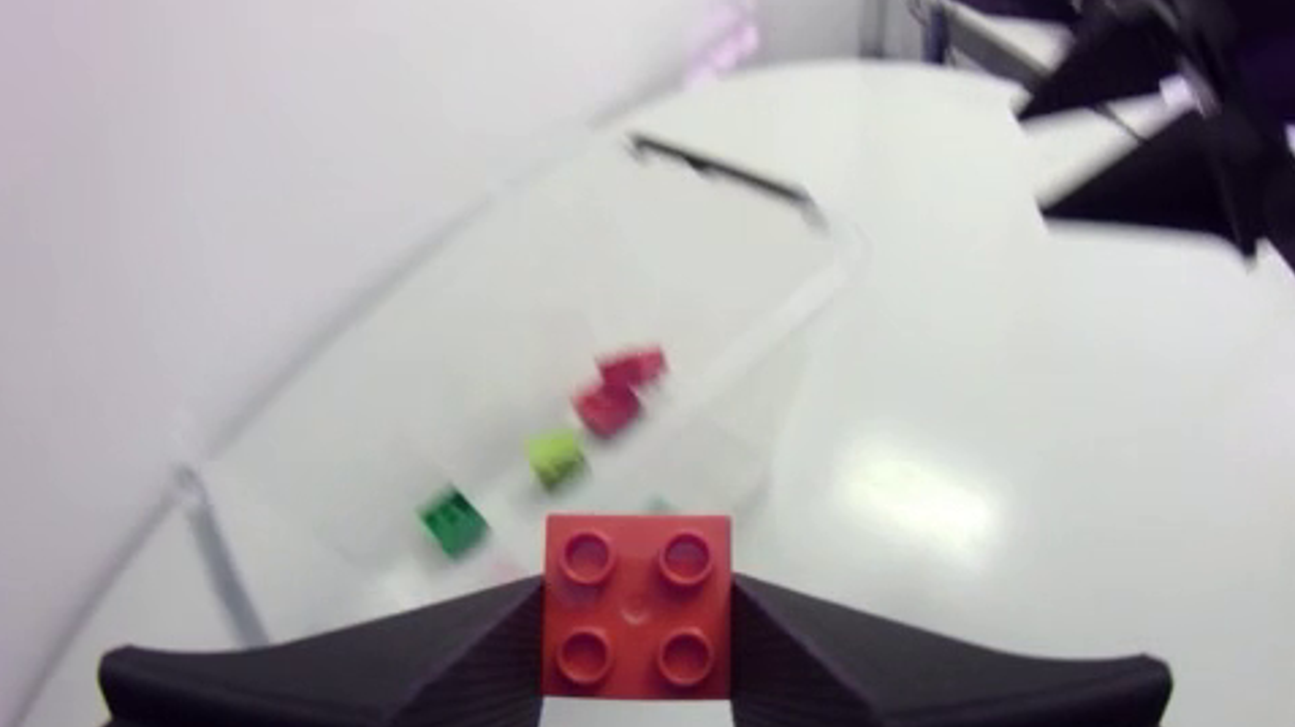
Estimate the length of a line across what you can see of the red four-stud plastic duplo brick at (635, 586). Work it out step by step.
Physical size: about 3.1 cm
Edges: (635, 516), (635, 698)
Apparent size = 698 - 516 = 182 px
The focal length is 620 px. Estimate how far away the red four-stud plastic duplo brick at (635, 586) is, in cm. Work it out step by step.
Distance from the camera = focal length * physical size / apparent size = 620 * 3.1 / 182 = 10.6 cm
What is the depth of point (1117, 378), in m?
0.370
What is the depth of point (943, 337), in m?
0.418
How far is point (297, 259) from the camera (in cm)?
46.7
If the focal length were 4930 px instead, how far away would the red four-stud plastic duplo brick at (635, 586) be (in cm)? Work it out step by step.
Distance from the camera = focal length * physical size / apparent size = 4930 * 3.1 / 182 = 84.0 cm
